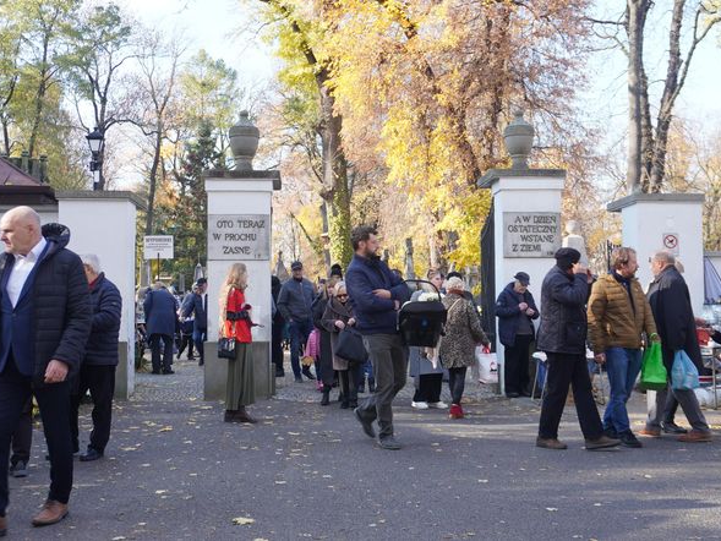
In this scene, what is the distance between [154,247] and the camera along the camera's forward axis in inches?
1068

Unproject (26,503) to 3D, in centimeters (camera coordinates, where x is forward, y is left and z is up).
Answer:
(657, 238, -166)

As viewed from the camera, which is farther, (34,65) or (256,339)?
(34,65)

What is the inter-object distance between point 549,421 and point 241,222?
19.9ft

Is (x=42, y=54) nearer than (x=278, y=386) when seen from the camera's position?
No

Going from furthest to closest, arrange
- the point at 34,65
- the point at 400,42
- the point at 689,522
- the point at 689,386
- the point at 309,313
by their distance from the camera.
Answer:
1. the point at 34,65
2. the point at 400,42
3. the point at 309,313
4. the point at 689,386
5. the point at 689,522

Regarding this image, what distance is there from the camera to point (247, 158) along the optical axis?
543 inches

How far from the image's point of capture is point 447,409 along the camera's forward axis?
12.0 m

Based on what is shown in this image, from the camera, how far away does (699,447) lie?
8867 millimetres

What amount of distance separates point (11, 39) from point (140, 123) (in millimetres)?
7720

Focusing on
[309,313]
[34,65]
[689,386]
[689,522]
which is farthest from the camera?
[34,65]

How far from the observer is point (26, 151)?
43773mm

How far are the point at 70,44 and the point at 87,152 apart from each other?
21.9 feet

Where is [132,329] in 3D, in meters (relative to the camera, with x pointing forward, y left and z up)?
(13.49, 3.33, -0.87)

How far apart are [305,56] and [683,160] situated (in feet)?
59.3

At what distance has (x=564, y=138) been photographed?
23946 millimetres

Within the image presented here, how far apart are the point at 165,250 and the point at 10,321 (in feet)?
70.5

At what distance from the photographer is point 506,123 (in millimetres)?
23505

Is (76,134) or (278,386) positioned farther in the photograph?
(76,134)

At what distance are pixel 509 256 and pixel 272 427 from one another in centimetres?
489

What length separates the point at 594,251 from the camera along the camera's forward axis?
139ft

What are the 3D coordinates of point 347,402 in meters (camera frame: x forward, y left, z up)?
(12.13, 0.18, -1.73)

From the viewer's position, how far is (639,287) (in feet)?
30.0
